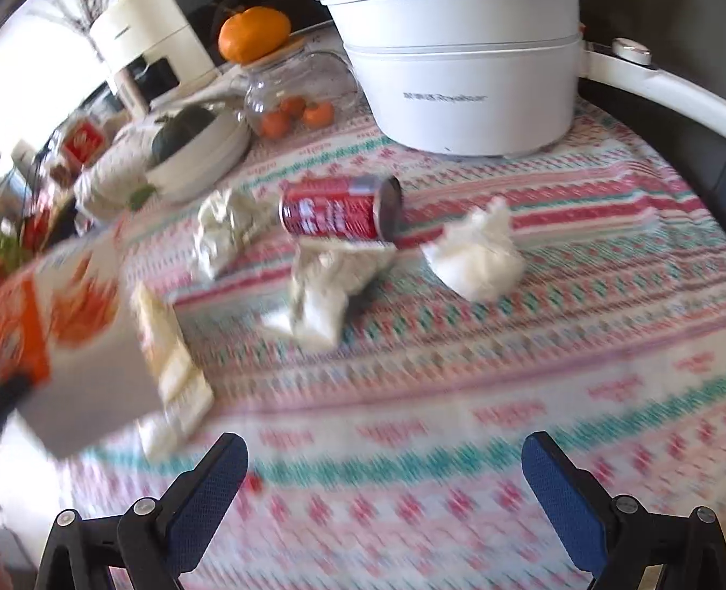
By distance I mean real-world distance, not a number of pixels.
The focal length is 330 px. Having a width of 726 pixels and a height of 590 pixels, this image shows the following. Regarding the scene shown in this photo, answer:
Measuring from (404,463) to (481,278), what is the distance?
11.5 centimetres

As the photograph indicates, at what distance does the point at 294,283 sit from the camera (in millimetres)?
230

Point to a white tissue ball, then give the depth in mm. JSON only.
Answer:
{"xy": [479, 253], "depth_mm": 183}

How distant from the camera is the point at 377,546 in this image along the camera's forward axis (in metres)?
0.14

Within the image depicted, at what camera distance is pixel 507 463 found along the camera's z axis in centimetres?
14.8

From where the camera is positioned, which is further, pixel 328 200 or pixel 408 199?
pixel 408 199

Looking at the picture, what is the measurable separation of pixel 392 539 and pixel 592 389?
0.14 m

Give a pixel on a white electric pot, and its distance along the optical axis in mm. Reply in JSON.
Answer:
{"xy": [463, 70], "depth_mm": 190}

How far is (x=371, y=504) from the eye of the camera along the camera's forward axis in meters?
0.16

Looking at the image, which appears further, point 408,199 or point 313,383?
point 408,199

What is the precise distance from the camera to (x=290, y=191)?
0.810ft

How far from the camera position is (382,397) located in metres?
0.19

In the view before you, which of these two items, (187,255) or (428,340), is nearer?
(428,340)

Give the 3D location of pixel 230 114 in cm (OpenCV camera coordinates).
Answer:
(-17.8, -24.5, 37.1)

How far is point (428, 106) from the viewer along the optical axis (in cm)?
23.1

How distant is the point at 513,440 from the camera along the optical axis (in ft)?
0.50

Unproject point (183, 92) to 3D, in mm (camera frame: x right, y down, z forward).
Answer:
(-330, -383, 459)

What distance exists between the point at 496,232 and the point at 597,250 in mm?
89

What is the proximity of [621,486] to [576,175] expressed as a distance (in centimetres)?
24.5
